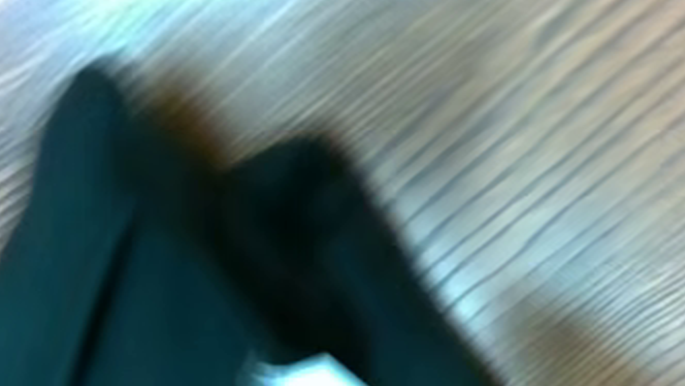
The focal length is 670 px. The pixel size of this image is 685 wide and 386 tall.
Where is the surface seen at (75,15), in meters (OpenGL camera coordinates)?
(-0.089, 0.059, -0.234)

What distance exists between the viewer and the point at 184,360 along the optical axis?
0.845 ft

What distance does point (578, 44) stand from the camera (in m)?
0.246

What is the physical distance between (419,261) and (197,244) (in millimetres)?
86

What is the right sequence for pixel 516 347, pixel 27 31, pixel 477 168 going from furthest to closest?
pixel 516 347, pixel 477 168, pixel 27 31

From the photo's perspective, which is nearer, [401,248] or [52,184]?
[52,184]

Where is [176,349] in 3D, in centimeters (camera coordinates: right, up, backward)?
(-6.3, -6.0, -25.7)

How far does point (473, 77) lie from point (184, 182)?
0.112m

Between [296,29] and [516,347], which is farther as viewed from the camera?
[516,347]

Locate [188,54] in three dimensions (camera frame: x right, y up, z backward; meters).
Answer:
(-0.053, 0.048, -0.240)

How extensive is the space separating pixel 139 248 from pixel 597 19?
186 millimetres

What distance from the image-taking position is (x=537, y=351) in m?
0.281

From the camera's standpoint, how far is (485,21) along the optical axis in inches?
9.53

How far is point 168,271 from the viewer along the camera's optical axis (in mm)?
248

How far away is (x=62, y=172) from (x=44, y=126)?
0.017m

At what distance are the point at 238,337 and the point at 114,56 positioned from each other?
4.29 inches

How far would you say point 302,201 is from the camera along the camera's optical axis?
0.256 m

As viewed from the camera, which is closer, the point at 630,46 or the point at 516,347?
the point at 630,46

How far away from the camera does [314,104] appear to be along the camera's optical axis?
0.247 meters

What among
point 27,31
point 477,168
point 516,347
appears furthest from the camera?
point 516,347

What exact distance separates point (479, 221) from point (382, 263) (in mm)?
42

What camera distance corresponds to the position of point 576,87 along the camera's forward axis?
0.821 ft

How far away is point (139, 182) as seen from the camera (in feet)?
0.788
